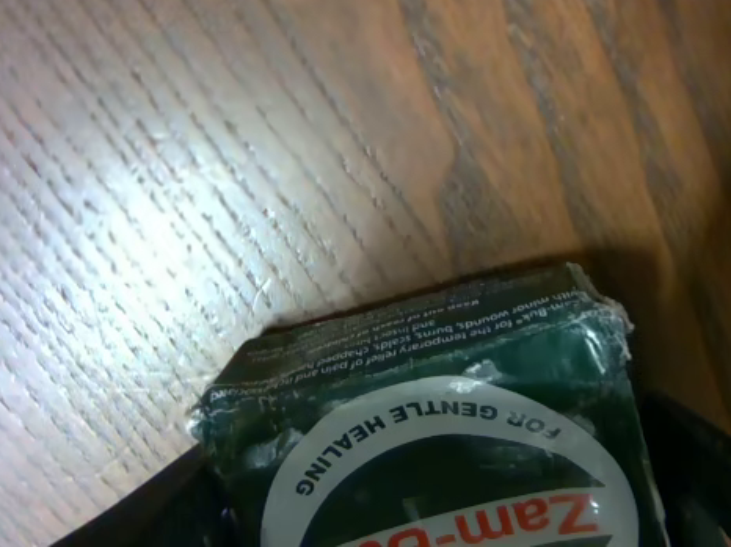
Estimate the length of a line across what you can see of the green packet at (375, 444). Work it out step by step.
Physical size ≈ 6.1 cm
Opposite edges: (215, 472), (632, 401)
Size in the image = sqrt((632 - 215)^2 + (472 - 401)^2) = 423 px
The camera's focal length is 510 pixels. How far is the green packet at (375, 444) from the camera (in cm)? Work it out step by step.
Distance from the camera = focal length * physical size / size in the image = 510 * 6.1 / 423 = 7.4 cm
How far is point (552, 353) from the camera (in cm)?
6.8
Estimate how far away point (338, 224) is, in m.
0.09
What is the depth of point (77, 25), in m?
0.08
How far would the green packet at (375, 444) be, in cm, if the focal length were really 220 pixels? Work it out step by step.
Distance from the camera = focal length * physical size / size in the image = 220 * 6.1 / 423 = 3.2 cm
